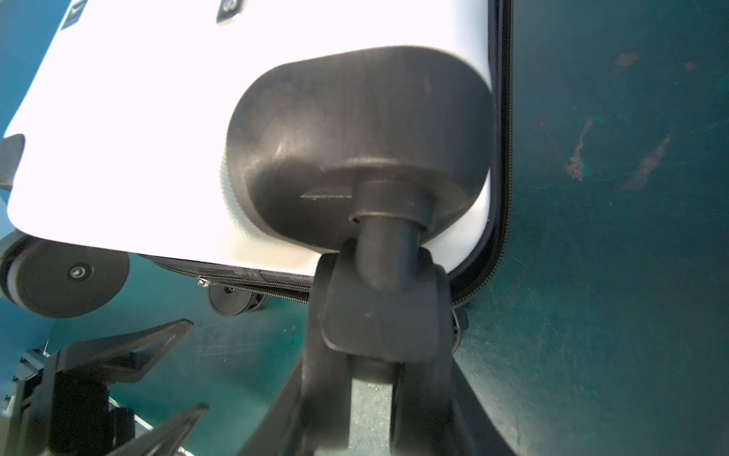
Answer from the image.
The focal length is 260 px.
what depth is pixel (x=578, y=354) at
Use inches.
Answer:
7.7
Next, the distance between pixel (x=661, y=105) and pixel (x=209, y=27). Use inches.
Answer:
13.1
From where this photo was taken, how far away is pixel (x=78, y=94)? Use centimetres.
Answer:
13.7
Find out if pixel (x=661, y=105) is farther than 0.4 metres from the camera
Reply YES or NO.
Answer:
NO
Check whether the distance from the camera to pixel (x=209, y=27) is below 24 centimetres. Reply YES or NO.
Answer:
YES
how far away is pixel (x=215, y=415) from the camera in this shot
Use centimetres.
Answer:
30.4
